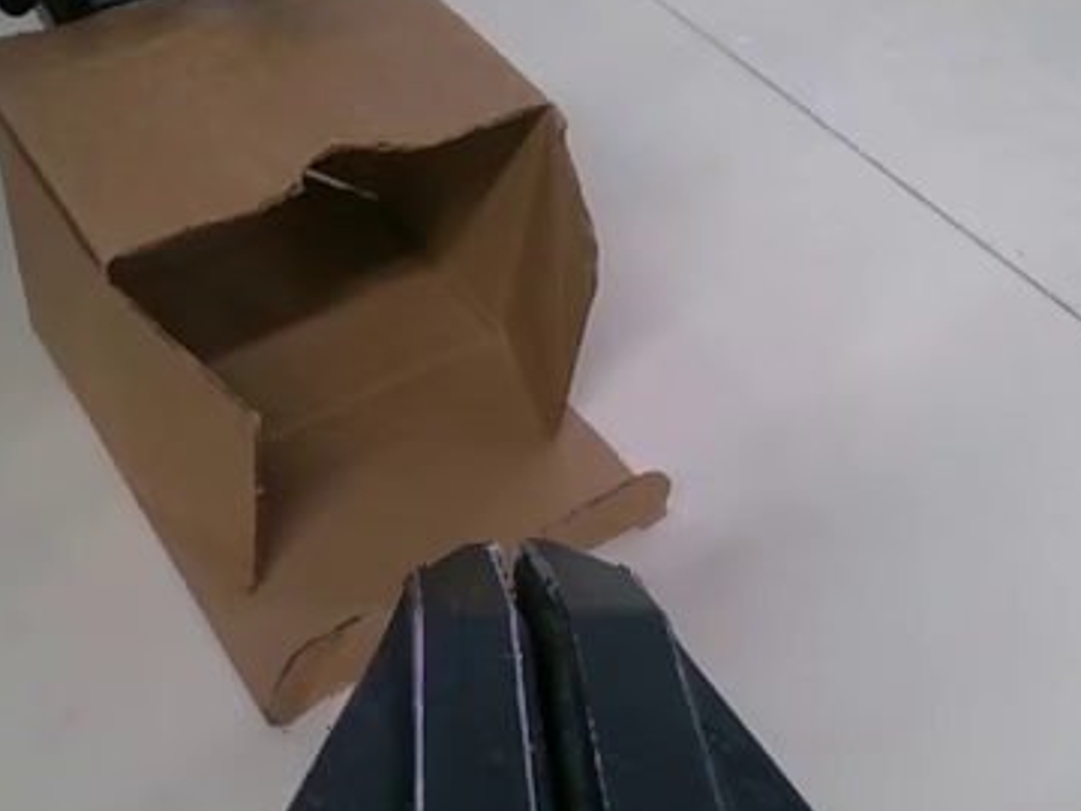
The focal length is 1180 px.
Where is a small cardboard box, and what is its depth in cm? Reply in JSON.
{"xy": [196, 160], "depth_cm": 22.9}
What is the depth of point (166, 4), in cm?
26.0
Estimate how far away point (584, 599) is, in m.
0.078
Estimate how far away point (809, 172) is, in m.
0.338
